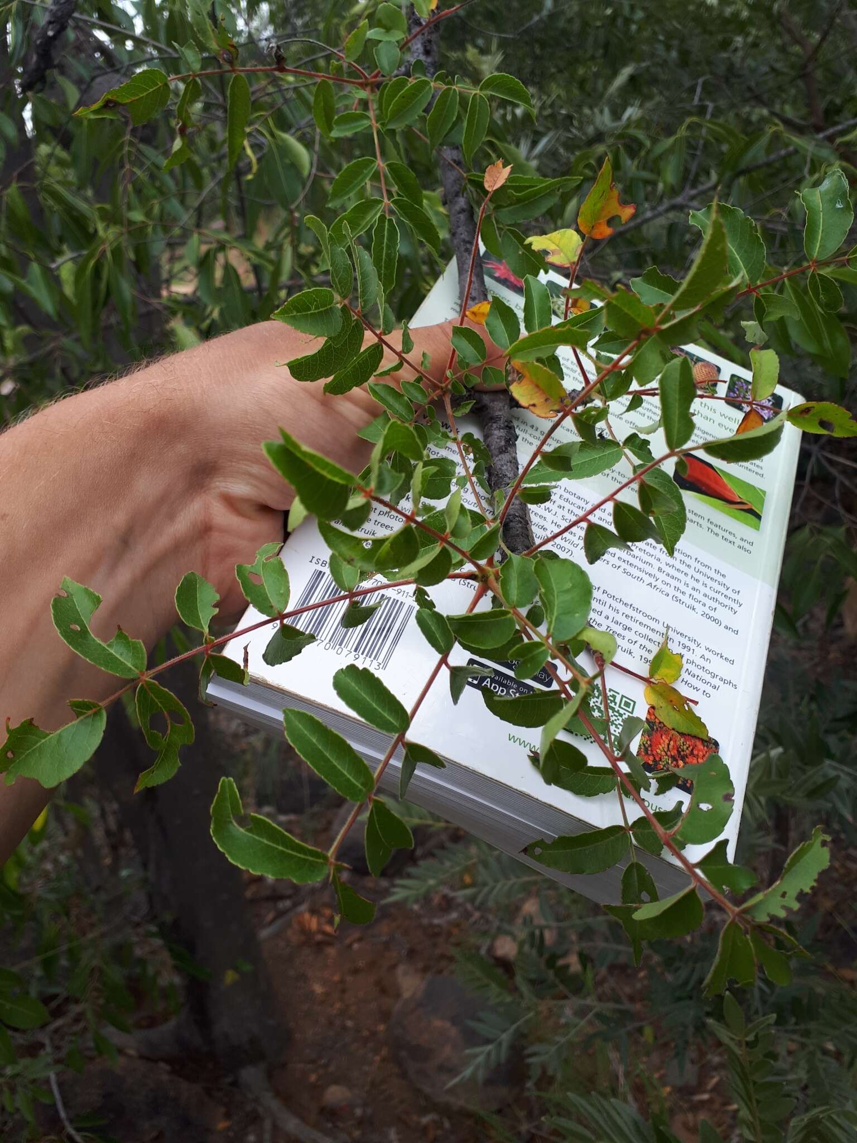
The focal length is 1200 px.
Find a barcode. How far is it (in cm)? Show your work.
Location: (353, 638)
Opposite edges: (296, 603), (400, 638)
Apparent span = sqrt((400 - 296)^2 + (638 - 603)^2) = 110 px
Real span ≈ 3.1 cm
Depth = focal length * real span / apparent span = 1200 * 3.1 / 110 = 33.8 cm
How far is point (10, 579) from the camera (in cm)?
38.6
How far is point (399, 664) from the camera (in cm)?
32.9
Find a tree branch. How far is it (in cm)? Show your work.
Location: (463, 251)
Opposite edges: (413, 14), (522, 549)
Apparent span = sqrt((522 - 413)^2 + (549 - 14)^2) = 546 px
Real span ≈ 16.0 cm
Depth = focal length * real span / apparent span = 1200 * 16.0 / 546 = 35.2 cm
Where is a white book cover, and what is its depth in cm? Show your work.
Location: (625, 606)
Opposite edges: (250, 716), (785, 533)
Apparent span = sqrt((785 - 250)^2 + (716 - 533)^2) = 565 px
Real span ≈ 16.2 cm
Depth = focal length * real span / apparent span = 1200 * 16.2 / 565 = 34.4 cm
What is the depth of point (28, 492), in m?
0.394
